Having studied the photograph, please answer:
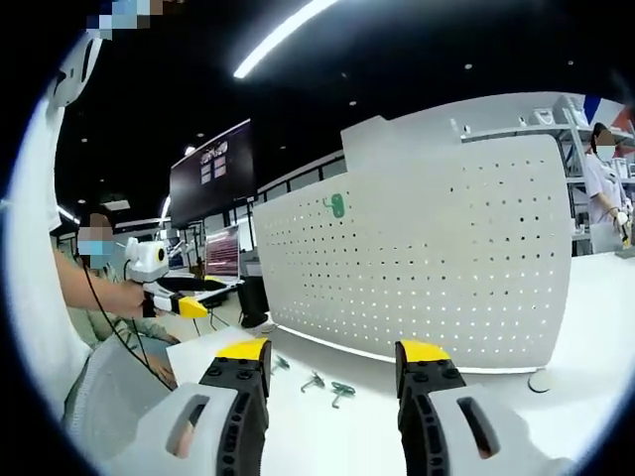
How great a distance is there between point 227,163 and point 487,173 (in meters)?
0.840

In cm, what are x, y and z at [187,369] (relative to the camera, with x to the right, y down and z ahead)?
(-34.0, 30.0, 34.8)

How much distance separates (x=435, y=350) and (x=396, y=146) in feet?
9.969

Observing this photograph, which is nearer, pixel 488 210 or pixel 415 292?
pixel 488 210

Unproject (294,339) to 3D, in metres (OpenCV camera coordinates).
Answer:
(-0.093, 0.254, 0.512)

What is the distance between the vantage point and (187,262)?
3.953 m

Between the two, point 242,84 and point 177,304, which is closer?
point 177,304

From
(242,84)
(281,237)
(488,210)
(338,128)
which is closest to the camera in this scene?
(488,210)

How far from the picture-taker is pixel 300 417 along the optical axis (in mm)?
237

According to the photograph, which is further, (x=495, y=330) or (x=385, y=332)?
(x=385, y=332)

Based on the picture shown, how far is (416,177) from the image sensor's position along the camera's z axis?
0.944 feet

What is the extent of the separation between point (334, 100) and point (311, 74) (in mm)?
575

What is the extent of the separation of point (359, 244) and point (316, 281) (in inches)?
5.65

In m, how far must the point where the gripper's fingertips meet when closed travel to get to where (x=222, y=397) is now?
0.091

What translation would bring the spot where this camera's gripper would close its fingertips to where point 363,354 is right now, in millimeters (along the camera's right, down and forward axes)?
(62, 180, 271)

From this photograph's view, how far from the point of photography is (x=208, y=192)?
772mm

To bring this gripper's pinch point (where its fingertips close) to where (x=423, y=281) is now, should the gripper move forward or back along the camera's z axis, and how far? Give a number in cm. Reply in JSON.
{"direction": "forward", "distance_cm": 17.7}

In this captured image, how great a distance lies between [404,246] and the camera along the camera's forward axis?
1.044 ft

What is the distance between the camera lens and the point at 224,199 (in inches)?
29.33

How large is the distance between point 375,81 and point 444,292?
2.610 m

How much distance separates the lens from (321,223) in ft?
1.385

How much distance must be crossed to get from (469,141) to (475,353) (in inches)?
87.23

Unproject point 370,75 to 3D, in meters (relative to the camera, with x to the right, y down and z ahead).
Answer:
(0.475, -1.940, 1.812)

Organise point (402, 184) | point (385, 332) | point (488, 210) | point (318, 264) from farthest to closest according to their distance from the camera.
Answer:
point (318, 264)
point (385, 332)
point (402, 184)
point (488, 210)

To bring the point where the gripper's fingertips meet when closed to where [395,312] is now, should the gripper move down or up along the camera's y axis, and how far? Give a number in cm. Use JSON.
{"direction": "down", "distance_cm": 6.6}

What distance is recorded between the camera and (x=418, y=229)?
299 mm

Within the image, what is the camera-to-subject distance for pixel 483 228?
0.234 meters
